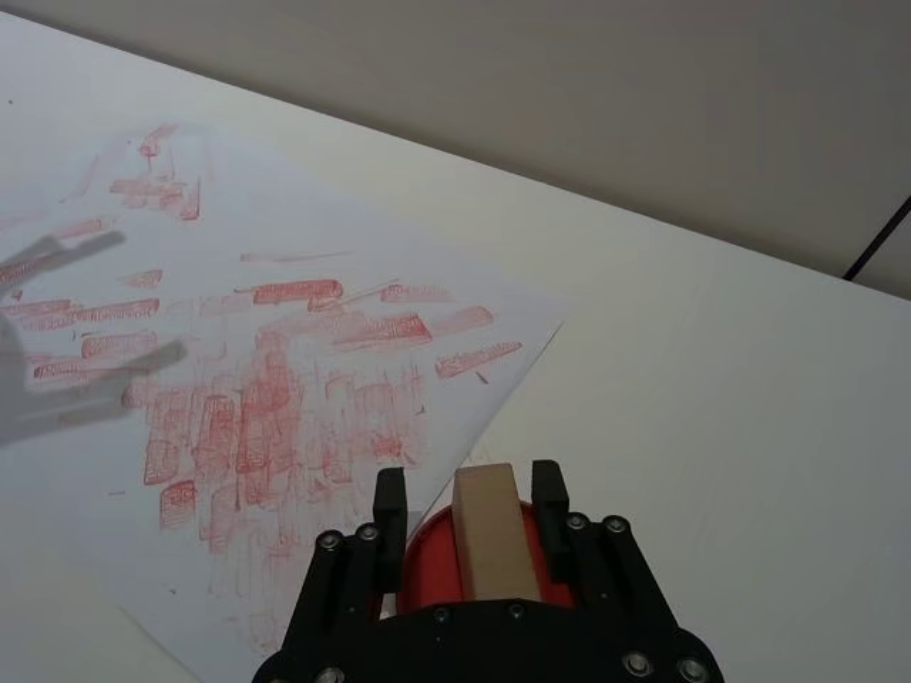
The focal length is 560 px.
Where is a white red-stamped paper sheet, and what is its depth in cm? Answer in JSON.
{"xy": [232, 342], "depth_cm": 25.5}
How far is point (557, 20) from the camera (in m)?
0.274
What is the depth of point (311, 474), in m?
0.218
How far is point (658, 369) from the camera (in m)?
0.260
